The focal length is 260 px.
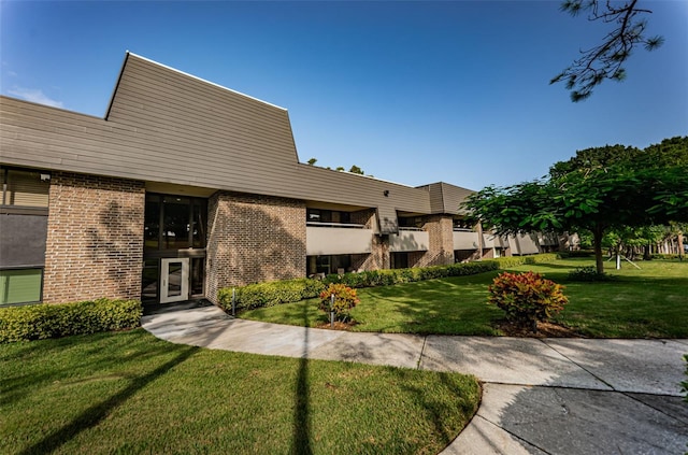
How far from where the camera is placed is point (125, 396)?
4.24 meters

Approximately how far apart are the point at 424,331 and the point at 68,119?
12.4 metres

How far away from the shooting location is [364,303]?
10844mm

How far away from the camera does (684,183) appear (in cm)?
983

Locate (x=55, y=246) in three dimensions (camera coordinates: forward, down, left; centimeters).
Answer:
(829, 61, 904)

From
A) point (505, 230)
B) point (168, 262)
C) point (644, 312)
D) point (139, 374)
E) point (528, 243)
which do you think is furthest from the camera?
point (528, 243)

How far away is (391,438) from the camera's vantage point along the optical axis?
121 inches

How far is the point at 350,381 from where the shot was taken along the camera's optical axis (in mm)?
4457

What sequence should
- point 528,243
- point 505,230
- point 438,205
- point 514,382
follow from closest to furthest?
1. point 514,382
2. point 505,230
3. point 438,205
4. point 528,243

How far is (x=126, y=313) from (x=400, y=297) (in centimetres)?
1007

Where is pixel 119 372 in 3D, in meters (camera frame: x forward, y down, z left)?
(5.14, 2.82, 4.35)

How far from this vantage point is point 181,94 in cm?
1062

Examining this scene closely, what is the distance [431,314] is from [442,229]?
1339 centimetres

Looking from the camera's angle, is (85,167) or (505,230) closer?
(85,167)

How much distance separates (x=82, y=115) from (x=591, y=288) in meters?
21.1

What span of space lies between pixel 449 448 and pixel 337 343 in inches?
149

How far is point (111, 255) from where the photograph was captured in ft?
29.8

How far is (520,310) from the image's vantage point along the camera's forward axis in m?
6.45

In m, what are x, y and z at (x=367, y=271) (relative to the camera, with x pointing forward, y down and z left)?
(15.97, 2.66, -1.39)

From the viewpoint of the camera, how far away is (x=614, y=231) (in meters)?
19.9

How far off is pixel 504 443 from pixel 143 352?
23.9ft

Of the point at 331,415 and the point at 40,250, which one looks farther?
the point at 40,250

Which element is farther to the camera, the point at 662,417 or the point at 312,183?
the point at 312,183
